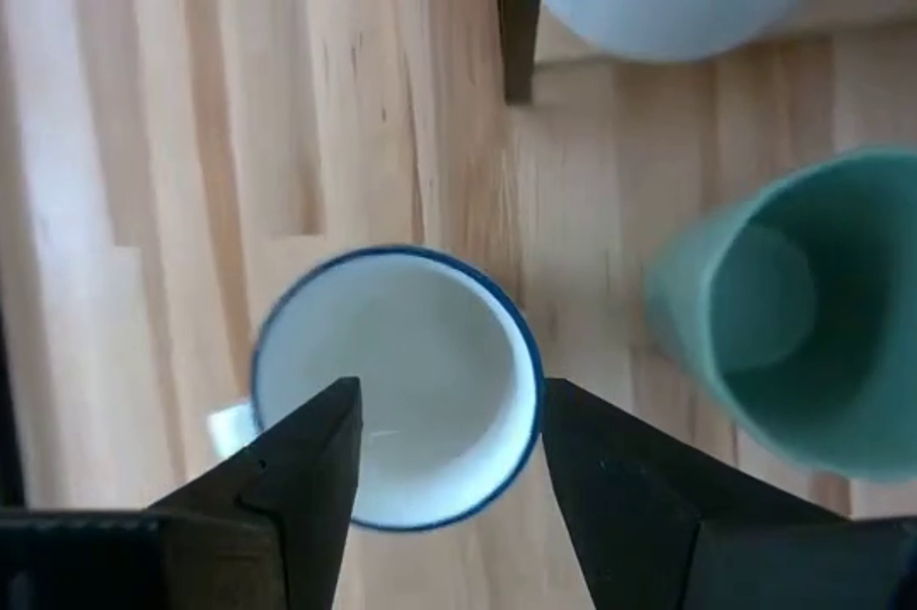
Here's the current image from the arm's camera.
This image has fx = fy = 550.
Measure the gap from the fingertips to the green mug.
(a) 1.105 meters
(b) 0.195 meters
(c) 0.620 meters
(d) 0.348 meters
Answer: (b) 0.195 meters
